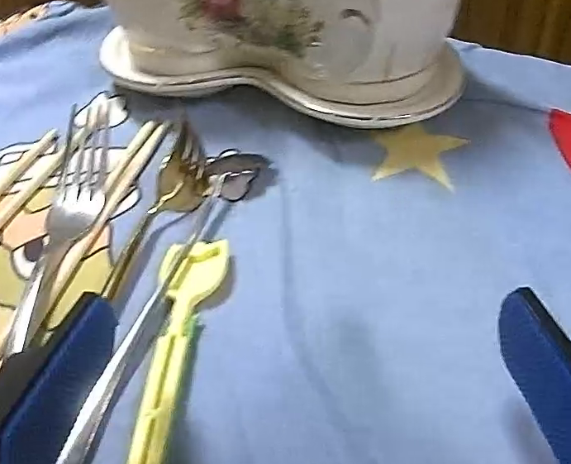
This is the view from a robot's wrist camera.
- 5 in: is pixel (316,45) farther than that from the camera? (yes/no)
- yes
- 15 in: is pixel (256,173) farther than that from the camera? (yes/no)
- no
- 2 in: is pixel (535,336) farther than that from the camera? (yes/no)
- yes
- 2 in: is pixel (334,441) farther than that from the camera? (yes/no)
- yes
